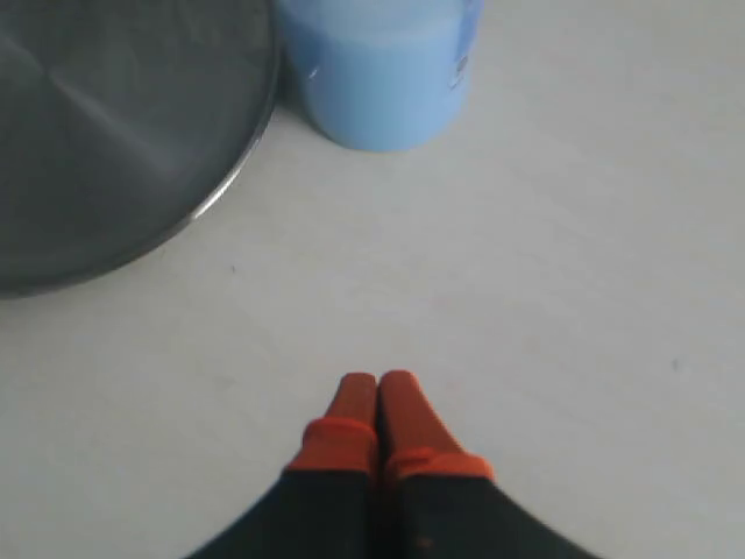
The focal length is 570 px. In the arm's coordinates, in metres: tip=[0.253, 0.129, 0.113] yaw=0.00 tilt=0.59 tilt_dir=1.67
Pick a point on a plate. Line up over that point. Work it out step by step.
Plate: at (106, 140)
Spot straight below the gripper: (387, 405)
Offset right in the image ≈ -0.135 m
Offset up in the image ≈ 0.120 m
Image right, in the arm's axes = (cos(yaw), sin(yaw)) = (cos(0.00), sin(0.00)) = (1.000, 0.000)
Image up, in the arm's axes = (-sin(yaw), cos(yaw)) = (0.000, 1.000)
Move = offset right * image right + offset up * image up = -0.135 * (1.000, 0.000) + 0.120 * (0.000, 1.000) = (-0.135, 0.120) m
New position = tip + move = (0.253, 0.129) + (-0.135, 0.120) = (0.118, 0.249) m
Distance to move = sqrt((-0.135)^2 + 0.120^2) = 0.181 m
Lined up to begin with (within 0.02 m)? 0.181 >= 0.02, so no
